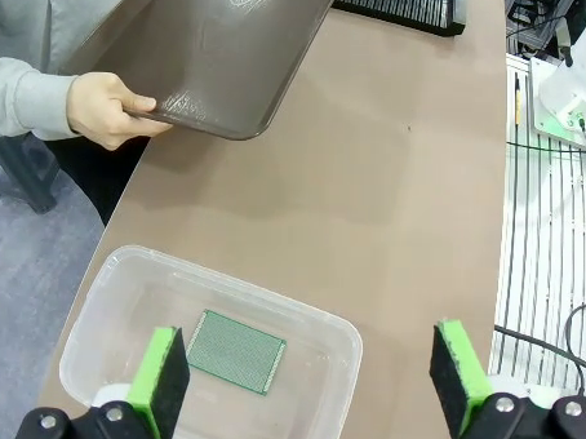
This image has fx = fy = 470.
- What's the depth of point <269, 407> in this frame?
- 57.3 cm
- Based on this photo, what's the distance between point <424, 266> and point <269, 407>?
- 30.0 cm
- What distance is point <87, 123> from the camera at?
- 47.9 cm
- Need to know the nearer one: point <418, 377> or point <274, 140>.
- point <418, 377>
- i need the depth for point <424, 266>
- 66.9 cm
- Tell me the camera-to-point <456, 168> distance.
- 74.5 cm
